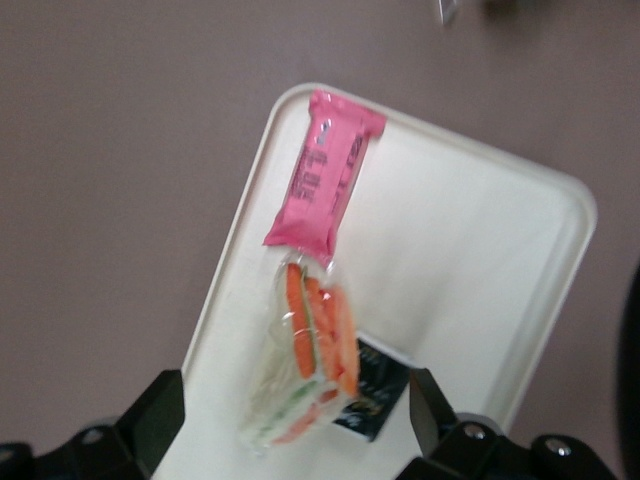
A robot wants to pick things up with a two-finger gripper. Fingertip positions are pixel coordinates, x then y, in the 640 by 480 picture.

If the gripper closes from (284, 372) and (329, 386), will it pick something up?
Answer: No

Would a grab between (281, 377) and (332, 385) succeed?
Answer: No

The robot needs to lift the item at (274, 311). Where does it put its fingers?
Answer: [[246, 364], [367, 394]]

